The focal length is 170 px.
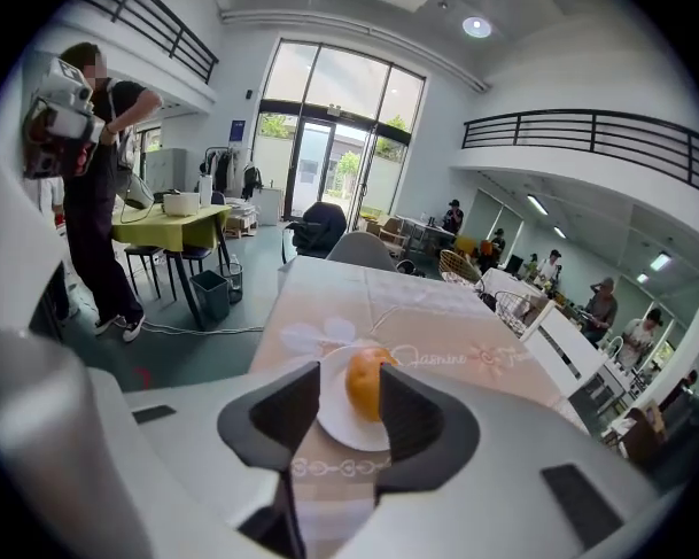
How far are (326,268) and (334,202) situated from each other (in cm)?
388.4

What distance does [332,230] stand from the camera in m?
1.594

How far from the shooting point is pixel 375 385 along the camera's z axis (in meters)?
0.163

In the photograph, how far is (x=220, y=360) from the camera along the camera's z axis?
874 mm

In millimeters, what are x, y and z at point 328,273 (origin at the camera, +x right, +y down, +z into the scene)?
(-59, -16, 489)

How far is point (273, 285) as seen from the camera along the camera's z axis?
1.719m

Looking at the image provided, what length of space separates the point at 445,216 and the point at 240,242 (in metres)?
4.514

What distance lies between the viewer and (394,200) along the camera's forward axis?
12.970 ft

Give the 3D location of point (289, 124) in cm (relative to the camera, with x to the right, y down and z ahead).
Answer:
(-129.9, -332.0, 288.8)

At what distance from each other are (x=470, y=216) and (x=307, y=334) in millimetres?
5660

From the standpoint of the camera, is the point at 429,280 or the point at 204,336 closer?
the point at 429,280

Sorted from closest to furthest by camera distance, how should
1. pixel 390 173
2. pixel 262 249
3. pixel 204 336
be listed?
pixel 204 336 < pixel 262 249 < pixel 390 173

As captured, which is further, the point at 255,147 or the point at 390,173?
the point at 390,173

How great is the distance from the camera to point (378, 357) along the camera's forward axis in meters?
0.198

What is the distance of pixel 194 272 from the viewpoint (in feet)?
4.796

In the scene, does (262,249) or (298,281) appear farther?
(262,249)

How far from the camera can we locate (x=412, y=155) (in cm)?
332.3

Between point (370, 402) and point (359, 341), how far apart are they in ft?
0.465

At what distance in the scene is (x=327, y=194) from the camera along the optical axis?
3.833 m

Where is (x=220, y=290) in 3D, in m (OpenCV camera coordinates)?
(-0.888, 0.078, 1.045)

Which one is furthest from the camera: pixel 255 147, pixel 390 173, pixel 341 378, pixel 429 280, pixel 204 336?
pixel 390 173

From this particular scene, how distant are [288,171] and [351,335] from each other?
13.672ft

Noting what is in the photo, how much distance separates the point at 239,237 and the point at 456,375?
320.0cm
